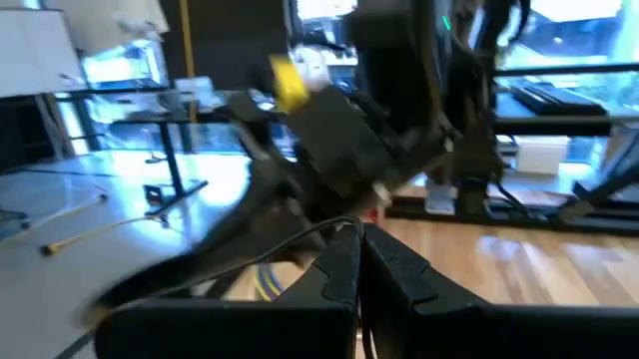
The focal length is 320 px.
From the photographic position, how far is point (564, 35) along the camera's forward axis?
280.6 cm

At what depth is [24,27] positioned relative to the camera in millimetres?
3047

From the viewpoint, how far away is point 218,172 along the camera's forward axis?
3.497m

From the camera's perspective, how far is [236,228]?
0.201 m

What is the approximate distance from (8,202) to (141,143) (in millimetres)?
1376

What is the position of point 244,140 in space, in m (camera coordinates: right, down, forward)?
(-0.059, -0.032, 0.243)

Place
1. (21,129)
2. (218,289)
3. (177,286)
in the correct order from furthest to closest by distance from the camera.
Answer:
(21,129) → (218,289) → (177,286)

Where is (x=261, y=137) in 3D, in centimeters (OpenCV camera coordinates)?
(-4.4, -3.2, 23.0)

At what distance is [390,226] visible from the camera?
62.2 centimetres

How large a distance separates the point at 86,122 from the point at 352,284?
190.85 inches

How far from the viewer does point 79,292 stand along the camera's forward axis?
1.756 m

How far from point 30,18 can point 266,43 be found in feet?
7.375

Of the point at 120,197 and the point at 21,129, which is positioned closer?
the point at 120,197

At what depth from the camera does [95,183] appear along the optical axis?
3335mm

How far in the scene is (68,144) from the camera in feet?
12.546

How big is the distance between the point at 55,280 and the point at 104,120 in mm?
2568

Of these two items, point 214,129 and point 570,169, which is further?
point 214,129

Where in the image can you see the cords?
[250, 261]
